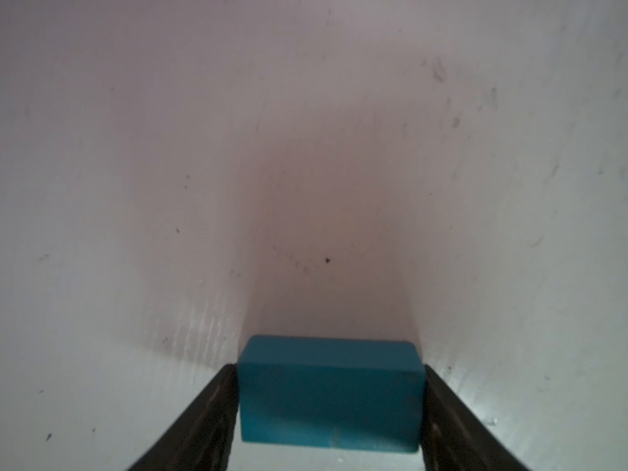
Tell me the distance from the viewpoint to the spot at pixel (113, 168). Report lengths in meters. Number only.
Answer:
0.091
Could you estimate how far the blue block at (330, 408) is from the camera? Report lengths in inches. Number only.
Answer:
3.3
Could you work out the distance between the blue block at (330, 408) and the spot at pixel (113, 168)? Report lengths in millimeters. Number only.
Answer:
103
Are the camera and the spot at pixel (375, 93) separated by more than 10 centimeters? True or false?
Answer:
False.
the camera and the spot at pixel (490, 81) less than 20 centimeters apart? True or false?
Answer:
True.
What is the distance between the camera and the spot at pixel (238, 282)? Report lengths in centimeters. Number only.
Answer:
9.5
